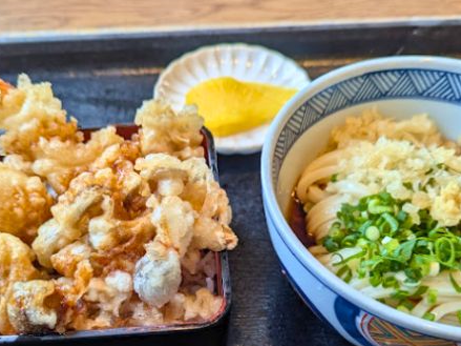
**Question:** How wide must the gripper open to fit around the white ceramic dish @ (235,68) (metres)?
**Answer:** 0.085 m

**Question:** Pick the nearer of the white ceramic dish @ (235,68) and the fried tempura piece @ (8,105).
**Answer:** the fried tempura piece

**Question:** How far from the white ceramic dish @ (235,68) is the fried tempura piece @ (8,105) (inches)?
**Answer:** 6.1 in

